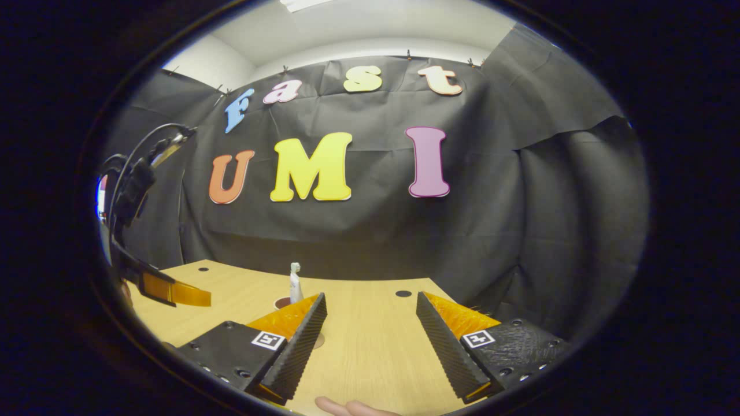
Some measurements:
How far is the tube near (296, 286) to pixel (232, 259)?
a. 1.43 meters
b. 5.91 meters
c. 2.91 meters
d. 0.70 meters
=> d
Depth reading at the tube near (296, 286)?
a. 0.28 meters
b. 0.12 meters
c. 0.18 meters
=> a
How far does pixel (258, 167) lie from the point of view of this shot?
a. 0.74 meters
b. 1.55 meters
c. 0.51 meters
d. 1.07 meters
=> a
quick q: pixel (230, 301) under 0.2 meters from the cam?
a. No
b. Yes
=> a
